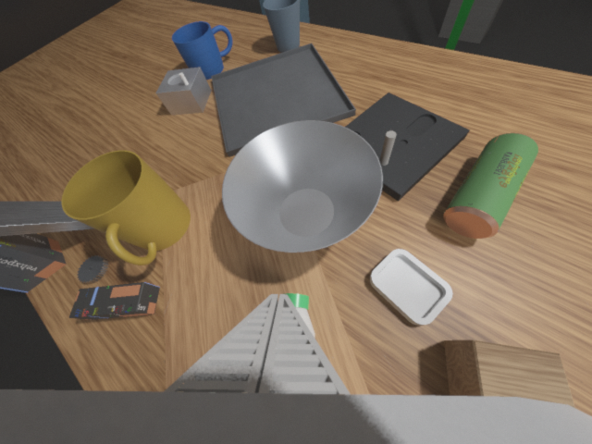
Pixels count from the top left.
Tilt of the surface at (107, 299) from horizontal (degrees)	0 degrees
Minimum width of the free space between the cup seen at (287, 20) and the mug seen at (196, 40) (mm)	87 mm
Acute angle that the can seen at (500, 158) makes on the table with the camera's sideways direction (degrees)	51 degrees
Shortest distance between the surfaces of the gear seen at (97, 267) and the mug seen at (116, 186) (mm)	49 mm
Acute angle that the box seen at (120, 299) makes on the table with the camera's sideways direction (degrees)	4 degrees
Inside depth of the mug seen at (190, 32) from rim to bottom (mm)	74 mm
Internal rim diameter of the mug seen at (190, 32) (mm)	77 mm
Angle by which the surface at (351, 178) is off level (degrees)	58 degrees
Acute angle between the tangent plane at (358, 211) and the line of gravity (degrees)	32 degrees
